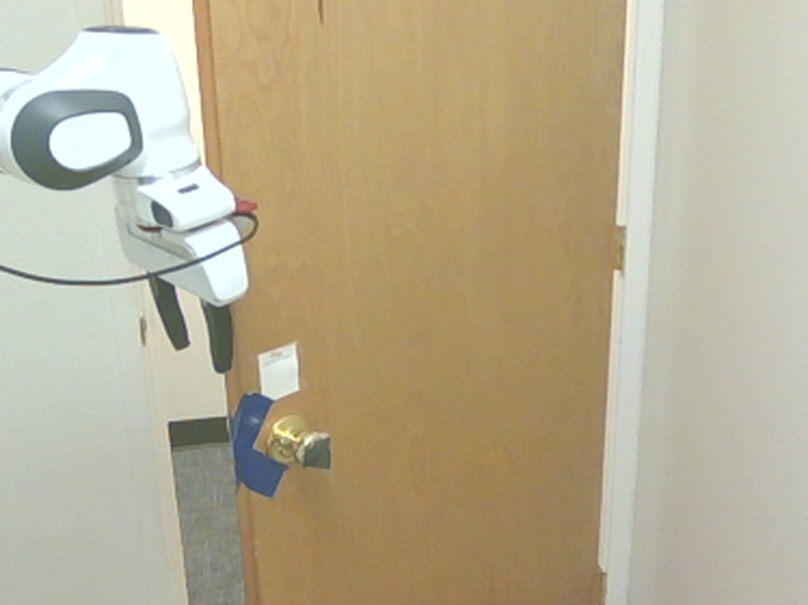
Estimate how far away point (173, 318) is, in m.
0.932
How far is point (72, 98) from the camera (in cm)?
70.0
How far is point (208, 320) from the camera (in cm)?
85.5
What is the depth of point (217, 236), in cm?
79.0
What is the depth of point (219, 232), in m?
0.792
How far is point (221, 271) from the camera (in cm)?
79.5
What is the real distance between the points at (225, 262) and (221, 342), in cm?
11.1
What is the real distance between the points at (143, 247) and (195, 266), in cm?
10.5
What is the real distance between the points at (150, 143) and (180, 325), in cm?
23.9
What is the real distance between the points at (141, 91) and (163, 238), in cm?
15.4
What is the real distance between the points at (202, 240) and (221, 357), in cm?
15.1
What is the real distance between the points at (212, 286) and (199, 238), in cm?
4.7
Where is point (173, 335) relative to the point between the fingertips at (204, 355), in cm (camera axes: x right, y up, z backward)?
-3.7, 2.1, -1.3
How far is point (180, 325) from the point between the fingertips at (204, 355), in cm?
4.7
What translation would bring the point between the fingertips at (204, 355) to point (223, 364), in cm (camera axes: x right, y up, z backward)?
3.1, -0.7, 3.8
